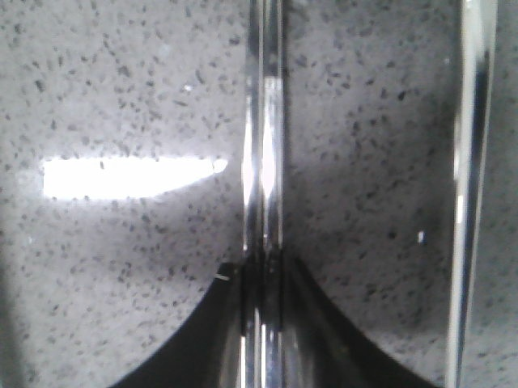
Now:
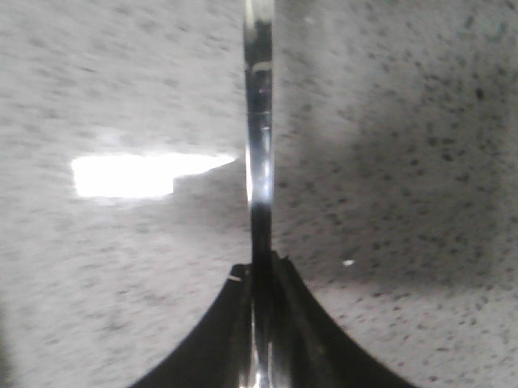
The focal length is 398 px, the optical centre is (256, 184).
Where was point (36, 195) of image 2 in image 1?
[94, 242]
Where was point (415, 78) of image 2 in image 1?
out of view
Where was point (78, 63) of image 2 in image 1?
[162, 93]
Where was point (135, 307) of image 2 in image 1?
hidden
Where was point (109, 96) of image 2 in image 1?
[196, 132]
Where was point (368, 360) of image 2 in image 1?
on the gripper
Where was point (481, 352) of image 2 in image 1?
out of view
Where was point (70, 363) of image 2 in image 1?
out of view
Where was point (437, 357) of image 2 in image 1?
out of view
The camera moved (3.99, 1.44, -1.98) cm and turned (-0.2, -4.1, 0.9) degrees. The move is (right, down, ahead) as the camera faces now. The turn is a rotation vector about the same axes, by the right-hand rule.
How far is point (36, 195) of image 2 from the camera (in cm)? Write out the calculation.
Same point in image 1: (94, 242)
Lens distortion: small
Without the rotation = (94, 242) rotated by (0.2, 4.1, -0.9) degrees = (127, 241)
Shift in x = 127 - 36 = 91 px
Pixels from centre = 127 - 256 = -129 px
Depth = (focal length * move right - pixels from centre * move ahead) / shift = (398 * 3.99 - (-129) * (-1.98)) / 91 = (1588.02 - 255.42) / 91 = 1332.6 / 91 = 14.6 cm
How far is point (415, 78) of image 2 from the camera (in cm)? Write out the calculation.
Same point in image 1: out of view, so can't triangulate
Estimated depth ≈ 12.3 cm
